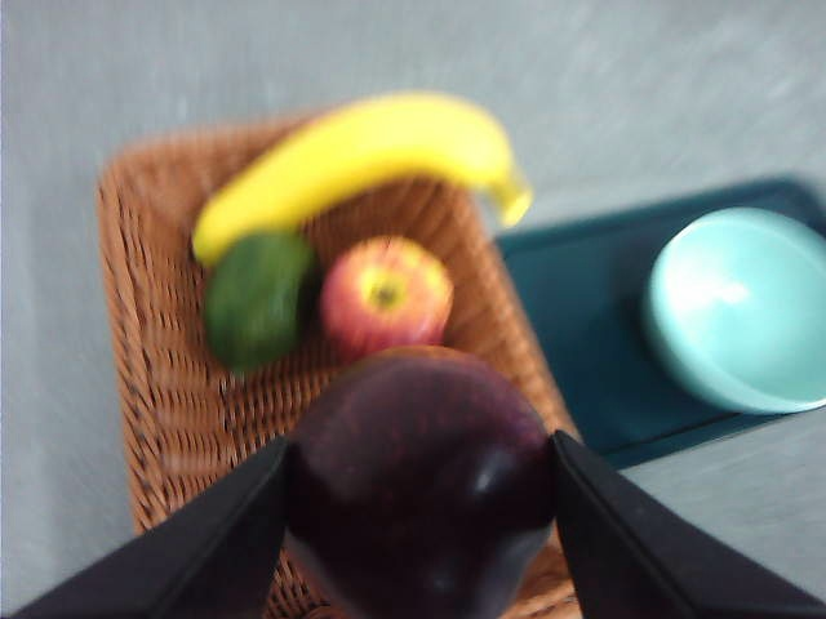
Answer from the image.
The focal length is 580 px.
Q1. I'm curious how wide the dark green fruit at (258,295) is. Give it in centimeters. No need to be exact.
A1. 5 cm

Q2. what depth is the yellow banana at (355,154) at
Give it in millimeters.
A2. 321 mm

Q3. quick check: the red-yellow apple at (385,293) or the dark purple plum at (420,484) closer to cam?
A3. the dark purple plum

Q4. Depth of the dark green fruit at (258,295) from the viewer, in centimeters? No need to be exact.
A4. 30 cm

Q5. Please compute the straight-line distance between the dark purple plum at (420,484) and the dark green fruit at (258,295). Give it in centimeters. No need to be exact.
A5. 22 cm

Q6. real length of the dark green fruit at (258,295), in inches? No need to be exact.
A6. 3 in

